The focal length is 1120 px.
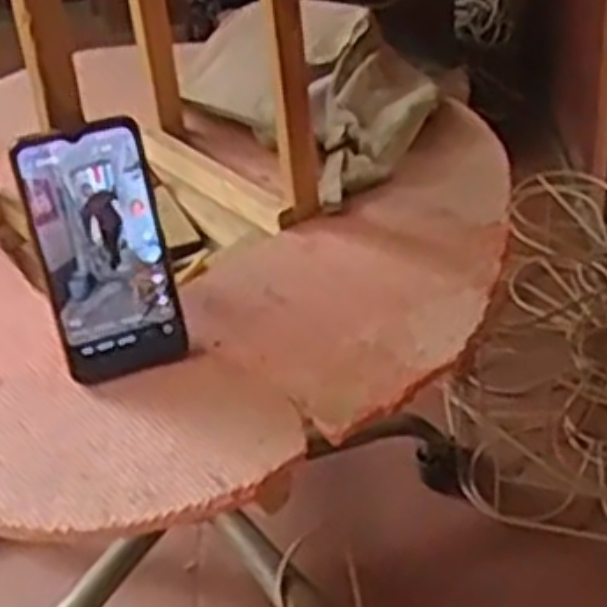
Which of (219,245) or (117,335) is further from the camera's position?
(219,245)

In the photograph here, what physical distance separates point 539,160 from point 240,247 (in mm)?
788

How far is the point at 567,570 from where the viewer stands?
3.385 feet

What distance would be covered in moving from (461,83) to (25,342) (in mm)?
885

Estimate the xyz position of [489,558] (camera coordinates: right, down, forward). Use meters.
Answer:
(0.175, 0.237, 1.063)

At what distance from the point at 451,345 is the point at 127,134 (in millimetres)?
244

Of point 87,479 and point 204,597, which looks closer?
point 87,479

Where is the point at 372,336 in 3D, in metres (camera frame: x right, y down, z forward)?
(0.045, 0.021, 0.735)

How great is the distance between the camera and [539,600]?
1.028 metres

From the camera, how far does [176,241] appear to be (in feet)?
2.875

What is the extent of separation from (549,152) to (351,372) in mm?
859

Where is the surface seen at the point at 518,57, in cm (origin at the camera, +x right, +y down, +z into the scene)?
(32.4, -37.2, 165.2)

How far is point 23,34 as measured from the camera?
631 mm

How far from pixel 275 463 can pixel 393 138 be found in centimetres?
30.6

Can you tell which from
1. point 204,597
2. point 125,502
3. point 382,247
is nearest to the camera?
point 125,502

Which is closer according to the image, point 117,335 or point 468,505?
point 117,335

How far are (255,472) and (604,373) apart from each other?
1.814 ft

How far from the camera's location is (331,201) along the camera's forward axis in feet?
2.738

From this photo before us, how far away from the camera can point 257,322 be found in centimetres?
75.7

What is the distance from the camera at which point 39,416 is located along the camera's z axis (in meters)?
0.709

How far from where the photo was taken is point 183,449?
68.2 centimetres

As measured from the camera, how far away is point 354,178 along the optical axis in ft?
2.761

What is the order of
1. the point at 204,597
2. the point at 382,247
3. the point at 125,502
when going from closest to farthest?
the point at 125,502 < the point at 382,247 < the point at 204,597
